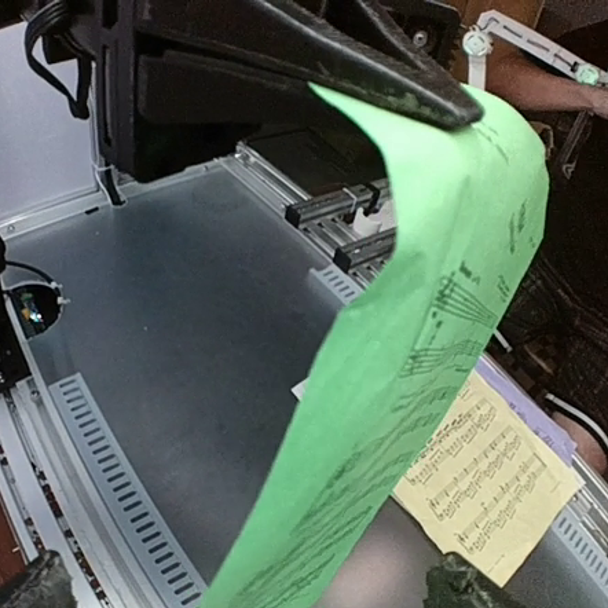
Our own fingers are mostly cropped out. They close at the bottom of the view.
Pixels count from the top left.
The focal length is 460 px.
i need the depth for the green sheet at x=396, y=356
Round it. about 8 centimeters
State whether the green sheet at x=396, y=356 appears left or right of the gripper. right
wrist camera vertical offset from the gripper's centerline to the green sheet at x=396, y=356
Round it. up by 5 centimeters
